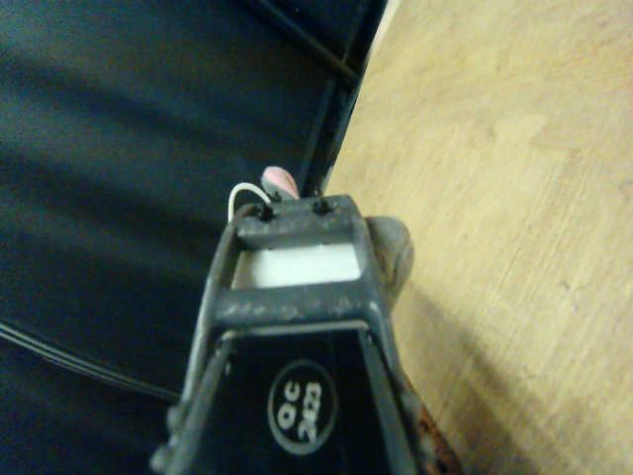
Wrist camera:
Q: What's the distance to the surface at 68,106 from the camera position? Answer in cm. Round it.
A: It's about 57 cm away.
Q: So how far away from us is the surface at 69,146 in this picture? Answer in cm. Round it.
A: Looks like 58 cm.
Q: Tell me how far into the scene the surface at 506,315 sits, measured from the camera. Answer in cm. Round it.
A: It's about 14 cm away.
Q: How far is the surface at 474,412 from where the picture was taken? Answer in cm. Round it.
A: It's 14 cm away.
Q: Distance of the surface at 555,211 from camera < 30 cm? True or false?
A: True.
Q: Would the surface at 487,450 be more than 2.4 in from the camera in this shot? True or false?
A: True.
